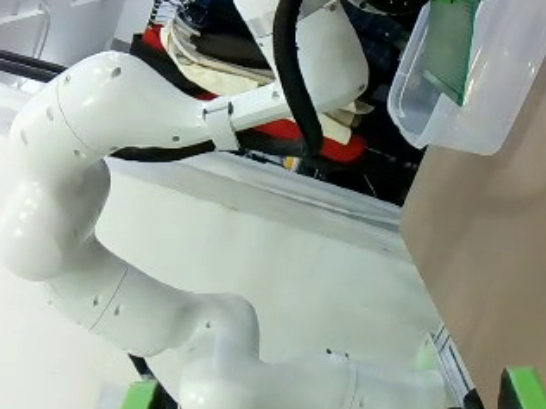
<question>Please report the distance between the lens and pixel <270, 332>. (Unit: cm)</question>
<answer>207.3 cm</answer>
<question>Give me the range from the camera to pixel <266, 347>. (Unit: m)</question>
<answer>2.093 m</answer>
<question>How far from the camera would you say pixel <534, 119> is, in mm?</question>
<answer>631 mm</answer>
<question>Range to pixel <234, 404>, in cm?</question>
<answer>80.7 cm</answer>
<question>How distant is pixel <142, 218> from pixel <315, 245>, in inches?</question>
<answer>21.7 in</answer>
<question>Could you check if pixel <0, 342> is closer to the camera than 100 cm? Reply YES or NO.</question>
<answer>NO</answer>
